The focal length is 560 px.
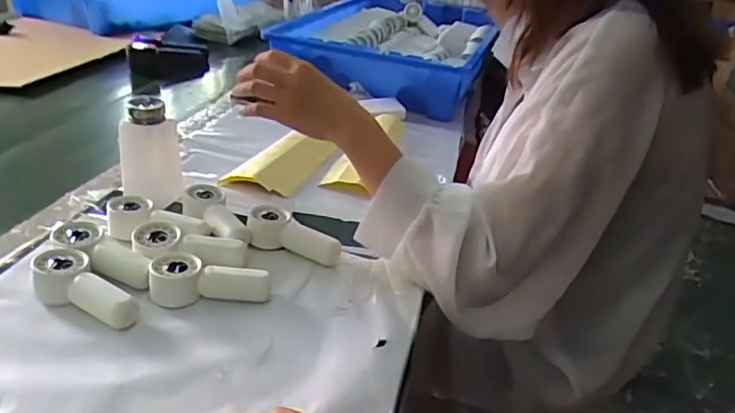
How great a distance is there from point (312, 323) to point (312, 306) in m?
0.025

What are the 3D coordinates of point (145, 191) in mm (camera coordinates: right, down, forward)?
(-269, -18, 678)

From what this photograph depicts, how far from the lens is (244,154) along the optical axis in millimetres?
854

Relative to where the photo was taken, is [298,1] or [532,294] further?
[298,1]

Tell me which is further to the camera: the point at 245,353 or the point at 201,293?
the point at 201,293

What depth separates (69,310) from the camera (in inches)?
19.74

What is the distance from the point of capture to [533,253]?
54.9 centimetres

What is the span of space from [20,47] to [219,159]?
2.870 ft

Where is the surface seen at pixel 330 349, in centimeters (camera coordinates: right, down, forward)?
(-3.2, 12.4, 48.7)

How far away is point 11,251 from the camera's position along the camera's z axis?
1.894ft

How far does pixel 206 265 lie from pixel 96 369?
14.0cm

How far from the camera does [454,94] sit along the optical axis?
1.010 metres

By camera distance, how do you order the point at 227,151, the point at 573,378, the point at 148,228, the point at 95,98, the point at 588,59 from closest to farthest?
the point at 588,59
the point at 148,228
the point at 573,378
the point at 227,151
the point at 95,98

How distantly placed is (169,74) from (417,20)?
0.638 meters

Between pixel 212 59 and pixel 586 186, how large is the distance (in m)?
1.119

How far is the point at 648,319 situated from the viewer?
0.656 metres

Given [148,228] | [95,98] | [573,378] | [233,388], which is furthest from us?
[95,98]

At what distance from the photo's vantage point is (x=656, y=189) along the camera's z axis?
59.7 centimetres

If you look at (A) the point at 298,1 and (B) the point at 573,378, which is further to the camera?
(A) the point at 298,1

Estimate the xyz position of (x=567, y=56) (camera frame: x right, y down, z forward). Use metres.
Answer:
(0.186, -0.140, 0.523)

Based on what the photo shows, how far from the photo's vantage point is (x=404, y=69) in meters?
0.972

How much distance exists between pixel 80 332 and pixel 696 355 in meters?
1.626

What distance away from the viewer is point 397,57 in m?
0.954
